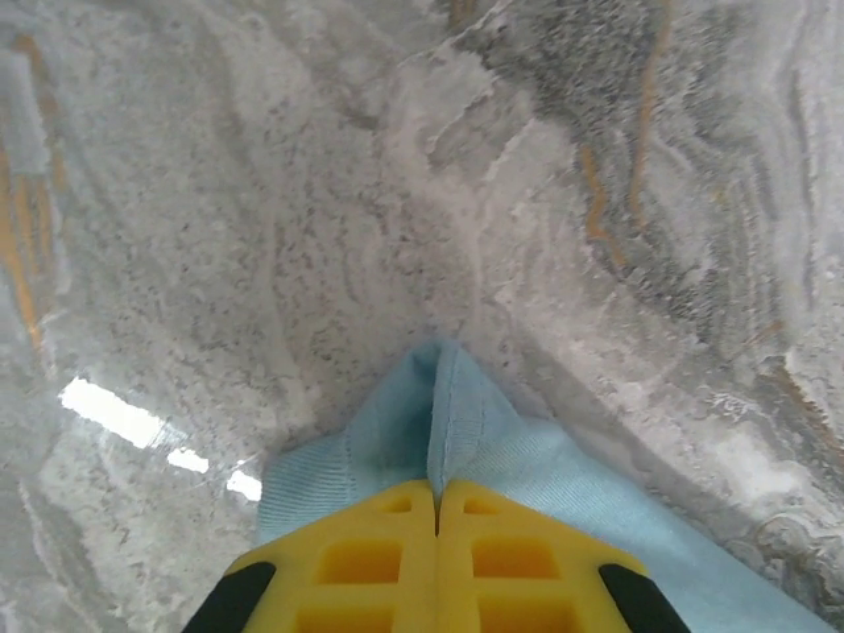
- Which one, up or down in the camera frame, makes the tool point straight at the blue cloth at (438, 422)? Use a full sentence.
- In the wrist camera image, pointing straight at the blue cloth requires the gripper to move up.
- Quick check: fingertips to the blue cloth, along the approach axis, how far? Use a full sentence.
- The approach-axis offset between the TCP and the blue cloth is 0.4 in.
